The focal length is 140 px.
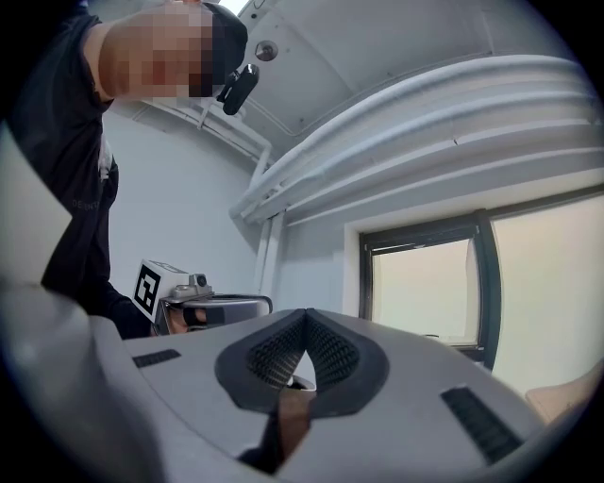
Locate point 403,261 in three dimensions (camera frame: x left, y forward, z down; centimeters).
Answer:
(-75.6, 94.7, 16.3)

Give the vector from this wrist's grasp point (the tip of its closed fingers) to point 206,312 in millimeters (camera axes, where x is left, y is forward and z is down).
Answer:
(100, 23, 27)

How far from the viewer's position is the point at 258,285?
1.24 metres

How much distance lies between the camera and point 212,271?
1309mm

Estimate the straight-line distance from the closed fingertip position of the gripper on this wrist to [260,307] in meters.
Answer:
0.07

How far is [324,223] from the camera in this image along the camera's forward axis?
1186mm

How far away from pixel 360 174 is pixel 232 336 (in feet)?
3.42

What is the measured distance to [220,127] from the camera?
3.864 feet

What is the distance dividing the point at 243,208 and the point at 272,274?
0.71 meters

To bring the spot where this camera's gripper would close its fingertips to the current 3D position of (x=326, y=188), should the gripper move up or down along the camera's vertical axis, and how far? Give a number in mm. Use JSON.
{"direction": "up", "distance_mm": 404}

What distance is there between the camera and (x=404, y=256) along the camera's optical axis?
0.95m

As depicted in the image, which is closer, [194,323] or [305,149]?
[194,323]

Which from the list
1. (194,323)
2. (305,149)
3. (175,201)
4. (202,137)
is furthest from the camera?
(202,137)

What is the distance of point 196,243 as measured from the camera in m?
1.24

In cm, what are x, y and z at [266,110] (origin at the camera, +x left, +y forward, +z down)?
(42.5, 128.2, -149.2)

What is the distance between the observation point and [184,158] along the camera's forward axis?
1189 mm

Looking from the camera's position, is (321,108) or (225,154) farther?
(225,154)

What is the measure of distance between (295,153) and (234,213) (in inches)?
41.47

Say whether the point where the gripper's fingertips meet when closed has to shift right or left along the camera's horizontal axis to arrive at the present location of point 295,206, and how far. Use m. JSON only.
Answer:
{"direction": "left", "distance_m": 0.066}

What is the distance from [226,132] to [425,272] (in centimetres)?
225.4

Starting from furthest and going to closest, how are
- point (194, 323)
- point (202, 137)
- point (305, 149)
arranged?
point (202, 137), point (305, 149), point (194, 323)

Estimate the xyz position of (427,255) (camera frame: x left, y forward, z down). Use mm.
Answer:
(-879, 828, 106)

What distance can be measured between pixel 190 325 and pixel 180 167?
1.81m

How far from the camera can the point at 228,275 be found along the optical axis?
55.85 inches

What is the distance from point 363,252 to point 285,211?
0.86 m

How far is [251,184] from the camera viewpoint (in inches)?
47.69

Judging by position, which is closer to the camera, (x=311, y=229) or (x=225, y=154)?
(x=311, y=229)
